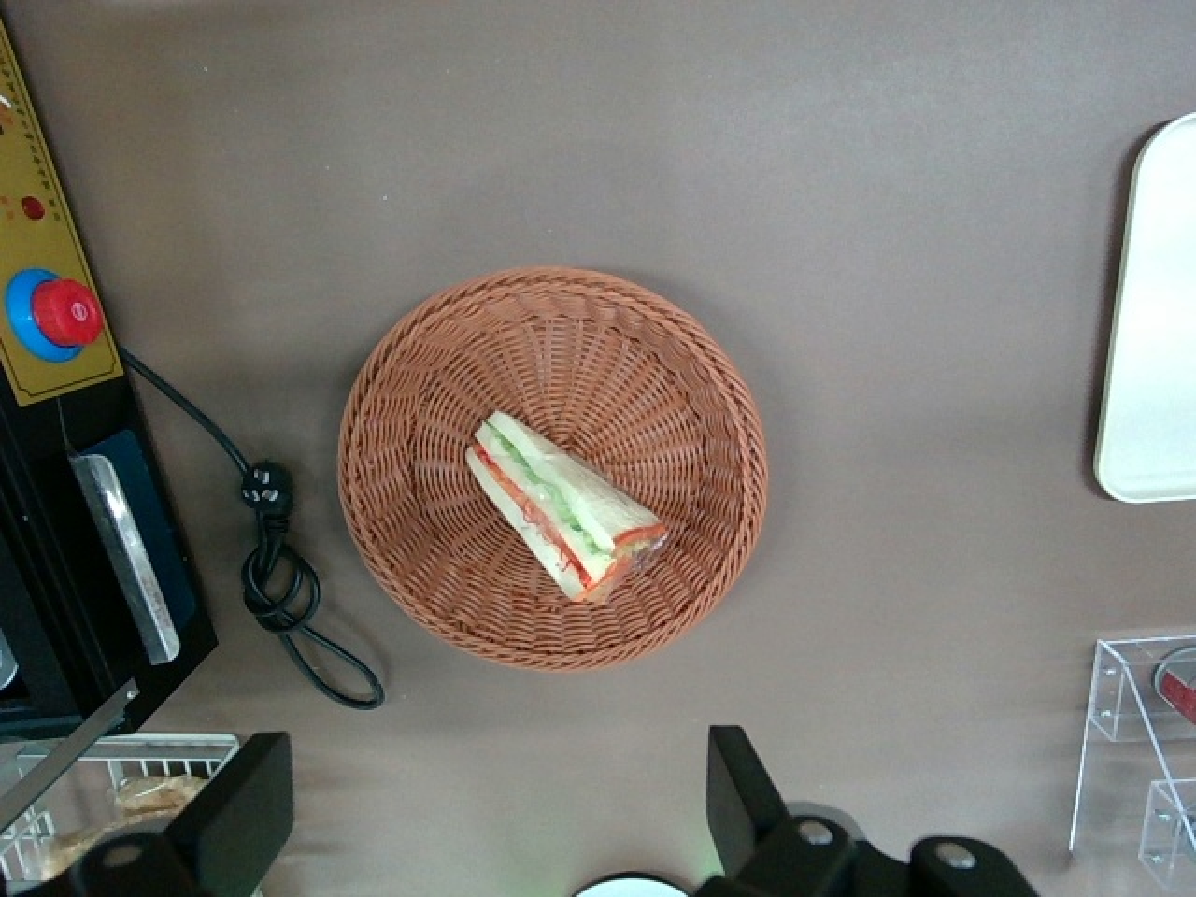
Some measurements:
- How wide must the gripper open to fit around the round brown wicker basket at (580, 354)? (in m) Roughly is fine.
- around 0.29m
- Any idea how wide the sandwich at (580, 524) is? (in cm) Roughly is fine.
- around 7cm
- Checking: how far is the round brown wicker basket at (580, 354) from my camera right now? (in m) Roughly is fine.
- around 0.51m
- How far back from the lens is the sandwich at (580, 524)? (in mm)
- around 447mm
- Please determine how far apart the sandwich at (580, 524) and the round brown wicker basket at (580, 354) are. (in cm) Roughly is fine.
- around 13cm
